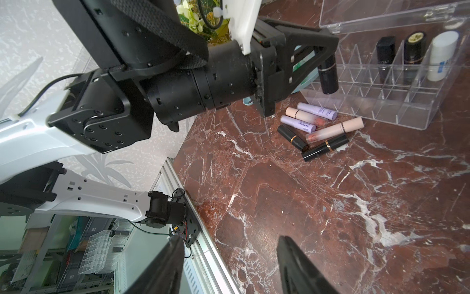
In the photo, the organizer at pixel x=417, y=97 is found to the right of the gripper.
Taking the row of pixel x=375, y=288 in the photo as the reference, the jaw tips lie above it.
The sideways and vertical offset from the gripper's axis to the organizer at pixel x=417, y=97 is 28 centimeters right and 4 centimeters up.
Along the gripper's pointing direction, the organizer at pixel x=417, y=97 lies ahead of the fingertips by 19 centimeters.
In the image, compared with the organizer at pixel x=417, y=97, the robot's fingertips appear lower.
